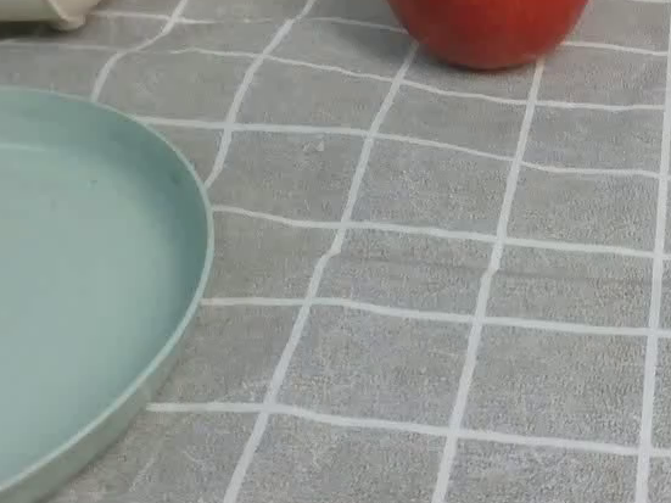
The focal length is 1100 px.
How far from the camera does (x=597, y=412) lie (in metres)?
0.277

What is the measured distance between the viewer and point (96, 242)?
35.0 centimetres

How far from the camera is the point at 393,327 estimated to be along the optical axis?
310mm

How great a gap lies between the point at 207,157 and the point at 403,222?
0.076m

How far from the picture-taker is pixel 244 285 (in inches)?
13.03

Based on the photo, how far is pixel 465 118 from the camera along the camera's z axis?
0.387 m

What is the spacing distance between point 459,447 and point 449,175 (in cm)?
11.2

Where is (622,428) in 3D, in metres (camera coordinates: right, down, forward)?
(0.072, 0.045, 0.271)

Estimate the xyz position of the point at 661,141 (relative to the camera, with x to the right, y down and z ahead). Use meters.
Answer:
(0.110, -0.038, 0.366)

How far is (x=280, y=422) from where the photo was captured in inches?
11.31

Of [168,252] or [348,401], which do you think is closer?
[348,401]

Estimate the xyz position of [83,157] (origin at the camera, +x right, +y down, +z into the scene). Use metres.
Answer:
(-0.080, -0.030, 0.381)

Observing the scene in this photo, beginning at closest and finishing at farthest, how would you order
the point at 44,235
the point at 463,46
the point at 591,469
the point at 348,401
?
the point at 591,469 < the point at 348,401 < the point at 44,235 < the point at 463,46

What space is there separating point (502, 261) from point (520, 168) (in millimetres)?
45

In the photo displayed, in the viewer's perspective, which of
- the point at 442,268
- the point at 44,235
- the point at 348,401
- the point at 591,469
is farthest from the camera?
the point at 44,235

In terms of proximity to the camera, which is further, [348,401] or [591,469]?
[348,401]

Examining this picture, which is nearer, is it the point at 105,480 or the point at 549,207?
the point at 105,480

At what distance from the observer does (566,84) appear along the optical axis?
0.400 metres

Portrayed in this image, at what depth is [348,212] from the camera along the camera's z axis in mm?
354

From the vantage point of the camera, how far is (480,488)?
0.864 ft

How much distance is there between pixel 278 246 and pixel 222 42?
0.119 m

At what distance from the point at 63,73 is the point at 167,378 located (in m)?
0.156

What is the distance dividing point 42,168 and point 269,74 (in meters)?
0.083
